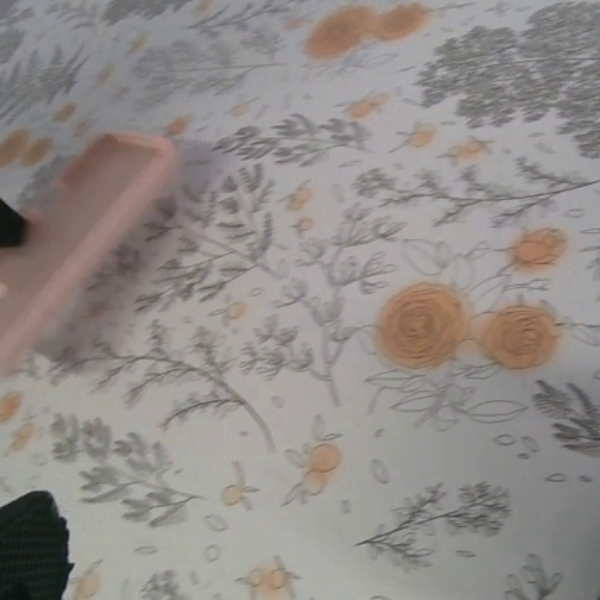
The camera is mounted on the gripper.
How far apart sideways are the gripper tips and the pink case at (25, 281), and in what direction? Measure in centimetres. My estimate is 17cm to the left.
Determine if the end effector, advanced 26cm along its pointing direction, would still be short of the pink case. Yes or no? no
